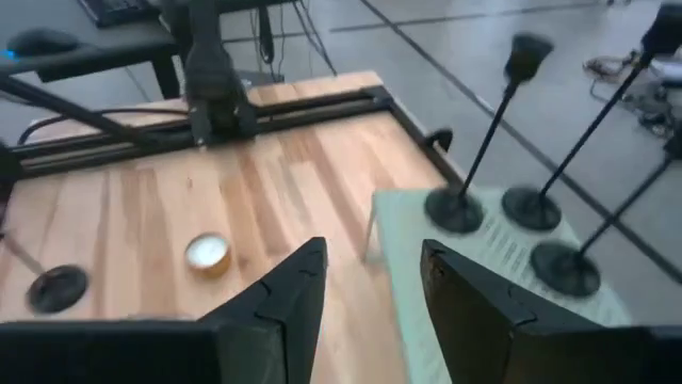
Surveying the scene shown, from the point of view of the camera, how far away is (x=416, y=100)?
2.435 meters

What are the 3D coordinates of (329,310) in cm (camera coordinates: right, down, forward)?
(-1.5, 16.3, 48.0)

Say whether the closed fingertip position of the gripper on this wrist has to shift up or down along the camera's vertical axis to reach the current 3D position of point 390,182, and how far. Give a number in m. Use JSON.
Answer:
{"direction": "up", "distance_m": 0.038}

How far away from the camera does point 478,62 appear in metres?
2.910

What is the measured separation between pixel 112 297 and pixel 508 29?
3.964 meters

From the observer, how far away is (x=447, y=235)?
1.281 ft

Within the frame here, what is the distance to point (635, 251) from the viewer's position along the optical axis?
5.425 ft

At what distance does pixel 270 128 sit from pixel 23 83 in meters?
0.392

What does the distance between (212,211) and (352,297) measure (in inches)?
10.78

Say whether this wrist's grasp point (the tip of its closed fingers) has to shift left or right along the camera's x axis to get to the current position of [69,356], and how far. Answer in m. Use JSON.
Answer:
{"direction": "left", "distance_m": 0.038}

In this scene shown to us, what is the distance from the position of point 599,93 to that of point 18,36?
336.1 centimetres

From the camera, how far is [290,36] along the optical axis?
2.956 m

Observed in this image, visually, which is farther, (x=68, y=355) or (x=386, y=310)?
(x=386, y=310)

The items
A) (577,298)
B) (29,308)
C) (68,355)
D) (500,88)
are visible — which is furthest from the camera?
(500,88)

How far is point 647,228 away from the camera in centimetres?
175.4

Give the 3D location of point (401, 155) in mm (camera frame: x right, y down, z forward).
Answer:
(124, -78, 713)

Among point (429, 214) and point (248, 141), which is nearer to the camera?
point (429, 214)

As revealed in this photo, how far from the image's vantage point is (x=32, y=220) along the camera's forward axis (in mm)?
544

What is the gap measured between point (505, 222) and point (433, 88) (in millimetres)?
2369

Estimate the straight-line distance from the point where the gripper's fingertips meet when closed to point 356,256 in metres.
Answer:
0.441

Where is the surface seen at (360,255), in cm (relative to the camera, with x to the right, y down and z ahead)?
(3.2, 9.7, 54.4)

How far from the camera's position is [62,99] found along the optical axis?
552mm

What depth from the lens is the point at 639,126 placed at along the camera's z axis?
2.390 m

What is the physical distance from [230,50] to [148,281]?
2492mm

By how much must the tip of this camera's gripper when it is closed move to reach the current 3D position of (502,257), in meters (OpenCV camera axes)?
(0.166, 0.051, 0.266)

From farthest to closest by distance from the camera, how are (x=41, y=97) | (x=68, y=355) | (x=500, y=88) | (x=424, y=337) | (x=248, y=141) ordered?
(x=500, y=88) → (x=248, y=141) → (x=41, y=97) → (x=424, y=337) → (x=68, y=355)

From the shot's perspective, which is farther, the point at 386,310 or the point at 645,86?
the point at 645,86
